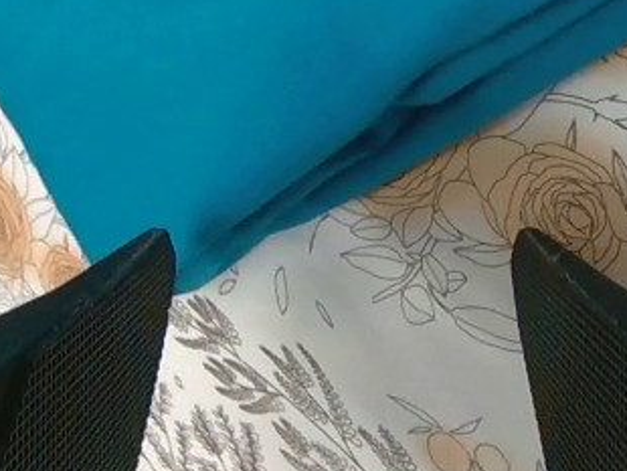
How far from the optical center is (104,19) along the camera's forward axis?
0.531 feet

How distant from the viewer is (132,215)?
0.173m

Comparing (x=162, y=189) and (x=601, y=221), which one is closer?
(x=601, y=221)

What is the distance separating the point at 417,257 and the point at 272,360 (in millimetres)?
59

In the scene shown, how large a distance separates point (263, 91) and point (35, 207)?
0.145m

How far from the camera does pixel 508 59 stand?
0.130 meters

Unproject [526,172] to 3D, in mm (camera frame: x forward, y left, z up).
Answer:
(150, -41, 12)

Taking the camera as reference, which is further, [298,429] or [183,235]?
[298,429]

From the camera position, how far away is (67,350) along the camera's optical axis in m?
0.097

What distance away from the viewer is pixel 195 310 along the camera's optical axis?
0.227m

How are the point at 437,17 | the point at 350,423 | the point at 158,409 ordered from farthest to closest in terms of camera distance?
1. the point at 158,409
2. the point at 350,423
3. the point at 437,17

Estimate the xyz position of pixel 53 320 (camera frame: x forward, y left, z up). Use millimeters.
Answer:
(101, 32, -10)

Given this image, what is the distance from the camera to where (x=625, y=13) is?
0.394 feet

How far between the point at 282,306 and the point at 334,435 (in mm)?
35

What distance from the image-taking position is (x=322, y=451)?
21.2cm

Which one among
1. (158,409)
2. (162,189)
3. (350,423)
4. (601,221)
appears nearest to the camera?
(601,221)

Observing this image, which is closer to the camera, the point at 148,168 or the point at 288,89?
the point at 288,89

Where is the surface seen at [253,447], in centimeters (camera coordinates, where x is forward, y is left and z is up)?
(22.9, 1.6, -5.8)

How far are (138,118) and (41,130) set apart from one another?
0.034 meters

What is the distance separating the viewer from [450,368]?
0.177 meters

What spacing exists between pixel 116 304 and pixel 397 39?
60 millimetres

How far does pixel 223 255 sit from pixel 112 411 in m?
0.066

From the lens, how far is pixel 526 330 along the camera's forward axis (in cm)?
14.1
